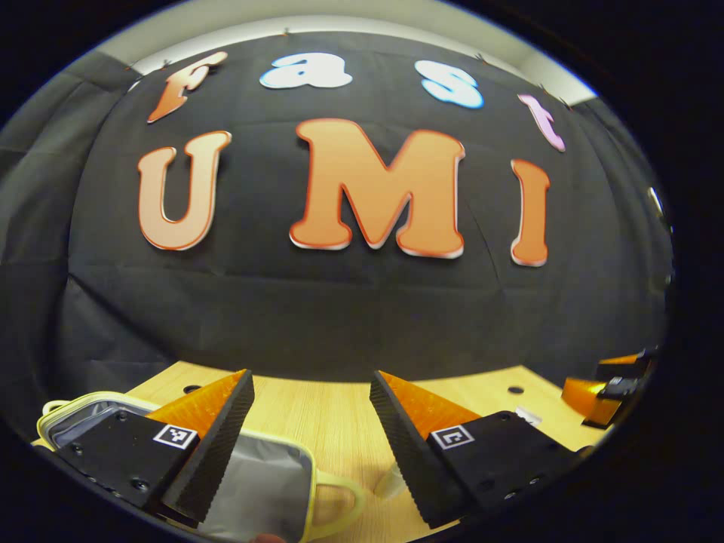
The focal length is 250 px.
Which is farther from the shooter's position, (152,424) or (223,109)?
(223,109)

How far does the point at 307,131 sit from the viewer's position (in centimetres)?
43.5

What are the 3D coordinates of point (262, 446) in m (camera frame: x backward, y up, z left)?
(-0.256, -0.311, 0.134)

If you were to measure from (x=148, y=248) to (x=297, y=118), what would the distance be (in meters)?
0.530

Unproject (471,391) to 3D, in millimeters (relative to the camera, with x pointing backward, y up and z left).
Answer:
(-541, -362, -323)

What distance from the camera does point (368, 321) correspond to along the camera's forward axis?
537 millimetres

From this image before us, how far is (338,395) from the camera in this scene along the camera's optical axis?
52.8 cm

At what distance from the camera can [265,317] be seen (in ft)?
1.719

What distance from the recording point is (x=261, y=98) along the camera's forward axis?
402 mm

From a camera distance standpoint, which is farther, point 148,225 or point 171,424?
point 148,225

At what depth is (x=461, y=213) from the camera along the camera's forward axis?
51.4 cm

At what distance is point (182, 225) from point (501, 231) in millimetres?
782

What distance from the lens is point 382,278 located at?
1.691 ft

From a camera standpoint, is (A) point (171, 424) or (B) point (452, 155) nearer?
(A) point (171, 424)

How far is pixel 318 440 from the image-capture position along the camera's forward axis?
1.174 feet

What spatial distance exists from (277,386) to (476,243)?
0.638 metres

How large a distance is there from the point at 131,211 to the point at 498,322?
3.521 feet

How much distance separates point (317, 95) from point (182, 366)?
90.9 centimetres

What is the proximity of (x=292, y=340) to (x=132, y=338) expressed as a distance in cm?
54.8

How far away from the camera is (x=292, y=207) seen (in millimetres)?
477

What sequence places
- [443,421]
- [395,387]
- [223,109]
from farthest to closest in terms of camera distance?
[223,109] > [395,387] > [443,421]

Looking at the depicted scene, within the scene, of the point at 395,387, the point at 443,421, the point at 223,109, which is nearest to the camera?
the point at 443,421

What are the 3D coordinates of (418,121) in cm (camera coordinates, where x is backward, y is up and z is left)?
(-45.9, 39.9, -15.7)
